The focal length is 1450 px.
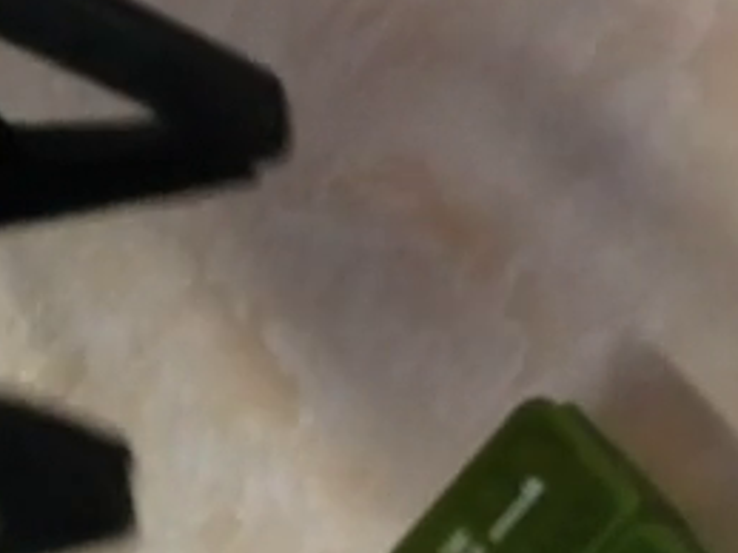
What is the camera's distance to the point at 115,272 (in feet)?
1.167

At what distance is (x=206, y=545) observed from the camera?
0.294 meters

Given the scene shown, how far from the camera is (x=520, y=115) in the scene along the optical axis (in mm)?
283

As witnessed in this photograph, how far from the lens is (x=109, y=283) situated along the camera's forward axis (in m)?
0.355

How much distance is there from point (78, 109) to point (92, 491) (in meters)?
0.253

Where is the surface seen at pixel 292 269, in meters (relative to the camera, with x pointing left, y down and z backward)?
(0.016, -0.002, -0.311)

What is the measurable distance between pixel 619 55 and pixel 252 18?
120mm

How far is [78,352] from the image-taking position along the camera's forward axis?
1.155 feet

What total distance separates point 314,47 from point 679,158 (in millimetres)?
115

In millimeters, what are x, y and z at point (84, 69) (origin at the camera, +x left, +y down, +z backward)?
(42, -30, -212)

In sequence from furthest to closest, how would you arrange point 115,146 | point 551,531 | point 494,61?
1. point 494,61
2. point 115,146
3. point 551,531

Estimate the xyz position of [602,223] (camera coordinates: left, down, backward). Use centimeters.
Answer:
(-4.2, -0.9, -25.8)

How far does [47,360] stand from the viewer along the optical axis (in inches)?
14.18

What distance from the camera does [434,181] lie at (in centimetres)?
29.2

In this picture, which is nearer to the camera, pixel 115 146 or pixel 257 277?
pixel 115 146

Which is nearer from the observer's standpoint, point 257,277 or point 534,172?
point 534,172

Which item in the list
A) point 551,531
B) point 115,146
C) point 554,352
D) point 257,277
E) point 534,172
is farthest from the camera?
point 257,277

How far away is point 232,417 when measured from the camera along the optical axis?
304 millimetres

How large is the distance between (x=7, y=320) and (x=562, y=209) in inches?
6.91

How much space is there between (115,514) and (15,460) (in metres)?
0.014

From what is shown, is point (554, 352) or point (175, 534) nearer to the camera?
point (554, 352)

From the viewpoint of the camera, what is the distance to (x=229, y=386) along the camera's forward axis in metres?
0.309

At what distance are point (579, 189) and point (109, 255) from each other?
0.461 feet
